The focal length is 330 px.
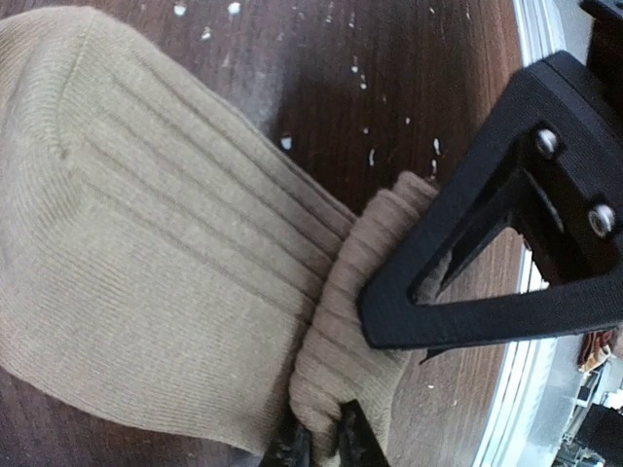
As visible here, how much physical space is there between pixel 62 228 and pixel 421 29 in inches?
5.41

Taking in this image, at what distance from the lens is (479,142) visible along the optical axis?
0.223 feet

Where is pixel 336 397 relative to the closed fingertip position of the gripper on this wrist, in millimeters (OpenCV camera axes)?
(3, -12, -14)

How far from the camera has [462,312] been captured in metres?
0.066

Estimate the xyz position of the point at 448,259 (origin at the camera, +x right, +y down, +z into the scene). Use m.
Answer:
(0.037, 0.005, 0.089)

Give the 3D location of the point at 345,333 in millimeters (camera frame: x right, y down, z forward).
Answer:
(6, 24, 83)

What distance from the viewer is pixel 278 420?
0.281ft

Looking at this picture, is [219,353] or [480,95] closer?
[219,353]

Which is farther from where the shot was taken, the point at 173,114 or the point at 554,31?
the point at 554,31

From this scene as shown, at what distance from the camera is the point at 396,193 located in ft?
0.300

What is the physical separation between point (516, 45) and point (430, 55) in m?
0.114

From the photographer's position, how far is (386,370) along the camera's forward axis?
8.5 centimetres

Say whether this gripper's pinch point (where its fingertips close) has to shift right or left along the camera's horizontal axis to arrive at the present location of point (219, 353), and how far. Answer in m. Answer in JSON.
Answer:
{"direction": "left", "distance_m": 0.026}

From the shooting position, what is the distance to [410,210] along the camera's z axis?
89 mm

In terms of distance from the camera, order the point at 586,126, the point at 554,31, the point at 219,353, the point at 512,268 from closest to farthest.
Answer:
the point at 586,126
the point at 219,353
the point at 512,268
the point at 554,31

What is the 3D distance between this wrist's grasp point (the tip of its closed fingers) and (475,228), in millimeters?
76

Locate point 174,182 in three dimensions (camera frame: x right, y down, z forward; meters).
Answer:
(-0.032, -0.013, 0.067)

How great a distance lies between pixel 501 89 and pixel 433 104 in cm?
7.4

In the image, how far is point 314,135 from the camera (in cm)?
8.8

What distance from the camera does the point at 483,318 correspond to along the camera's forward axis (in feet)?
0.206

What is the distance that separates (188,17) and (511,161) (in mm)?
86

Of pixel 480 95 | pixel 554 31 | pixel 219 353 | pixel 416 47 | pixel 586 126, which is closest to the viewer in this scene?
pixel 586 126

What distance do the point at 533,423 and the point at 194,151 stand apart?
397 mm

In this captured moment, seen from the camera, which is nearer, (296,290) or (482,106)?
(296,290)

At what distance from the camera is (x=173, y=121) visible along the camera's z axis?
65 mm

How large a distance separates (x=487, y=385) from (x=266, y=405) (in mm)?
157

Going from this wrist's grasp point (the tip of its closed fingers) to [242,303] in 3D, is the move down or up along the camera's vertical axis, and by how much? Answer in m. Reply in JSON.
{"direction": "up", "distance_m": 0.038}
